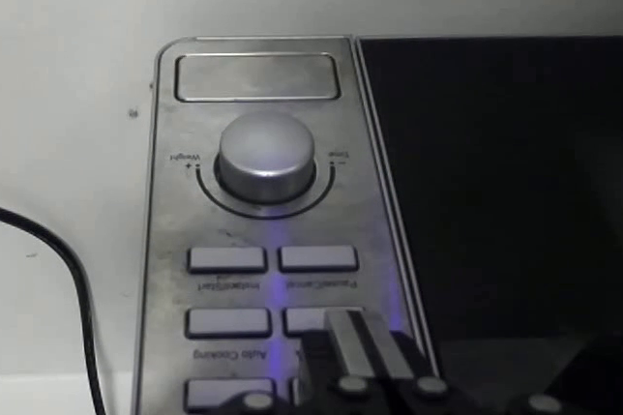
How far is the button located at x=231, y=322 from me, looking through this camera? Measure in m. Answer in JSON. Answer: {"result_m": 0.181}
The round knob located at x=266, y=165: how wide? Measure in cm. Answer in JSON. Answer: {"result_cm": 3.0}
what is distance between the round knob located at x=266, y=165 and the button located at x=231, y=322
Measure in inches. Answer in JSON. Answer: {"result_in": 2.1}
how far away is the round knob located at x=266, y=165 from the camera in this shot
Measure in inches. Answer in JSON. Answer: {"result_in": 8.0}
